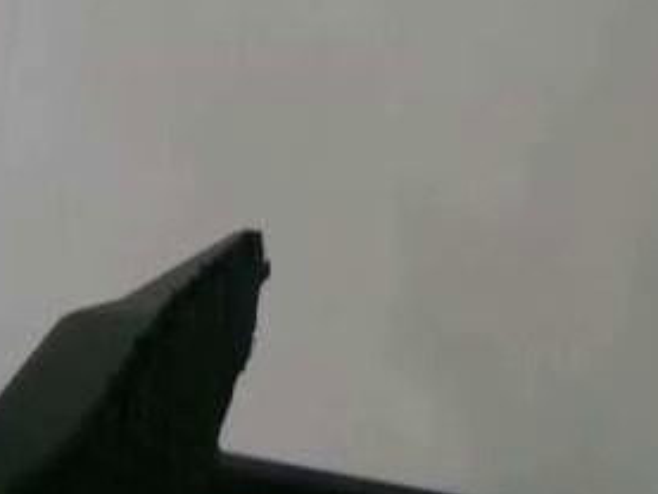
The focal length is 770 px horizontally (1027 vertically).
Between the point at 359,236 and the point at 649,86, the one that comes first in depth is the point at 649,86.
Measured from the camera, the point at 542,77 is 15.4 inches away.
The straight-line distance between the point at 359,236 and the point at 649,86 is 6.9 inches.
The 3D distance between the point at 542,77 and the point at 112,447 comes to 13.3 inches.
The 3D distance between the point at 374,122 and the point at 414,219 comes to 1.9 inches.
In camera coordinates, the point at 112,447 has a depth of 3.6 inches.
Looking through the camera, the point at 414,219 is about 17.4 inches away.
